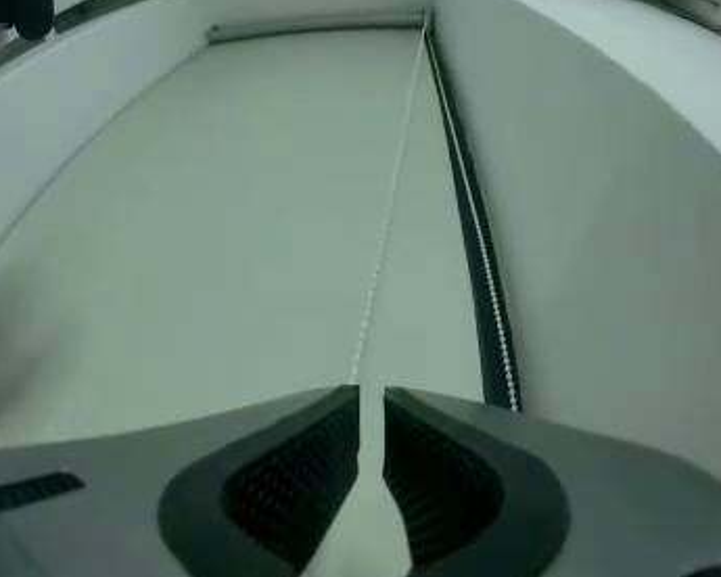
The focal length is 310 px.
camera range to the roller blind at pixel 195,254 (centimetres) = 33.2
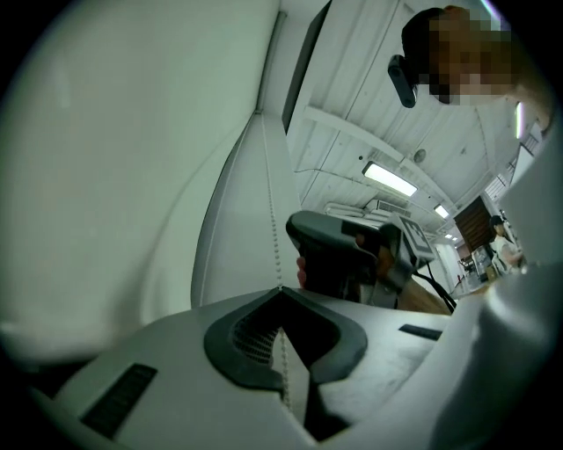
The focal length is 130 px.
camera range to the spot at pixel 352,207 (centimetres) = 217.4
